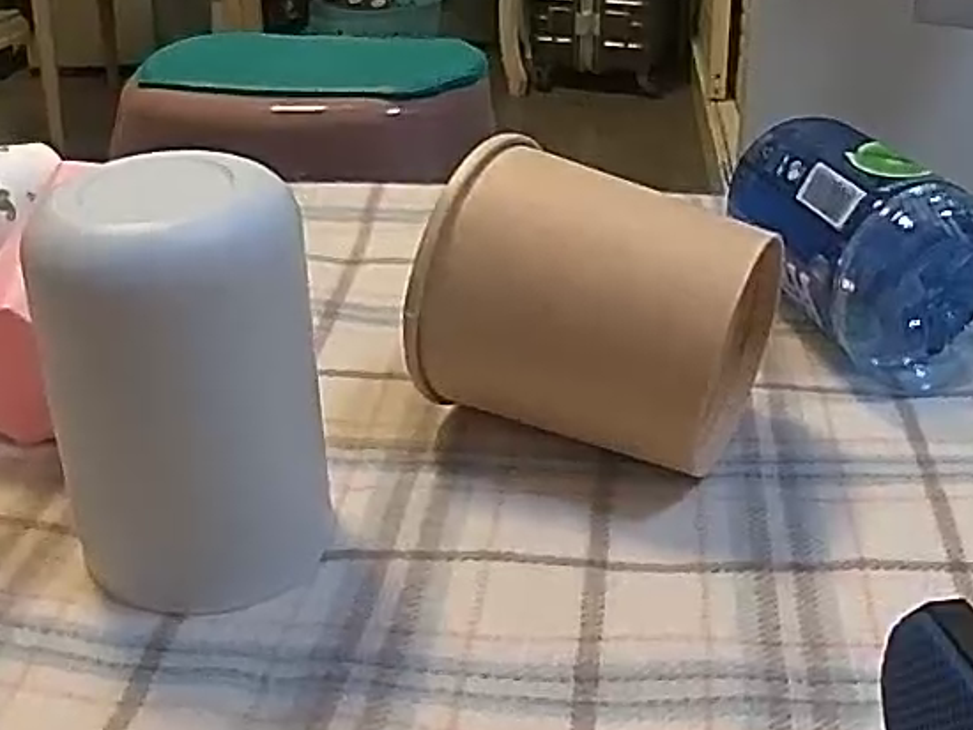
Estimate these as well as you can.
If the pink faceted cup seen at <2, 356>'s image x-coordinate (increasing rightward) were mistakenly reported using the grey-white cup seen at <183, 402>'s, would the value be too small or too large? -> too large
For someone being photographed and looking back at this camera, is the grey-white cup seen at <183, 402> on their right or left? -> right
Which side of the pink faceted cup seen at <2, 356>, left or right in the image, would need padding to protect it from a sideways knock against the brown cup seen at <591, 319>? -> right
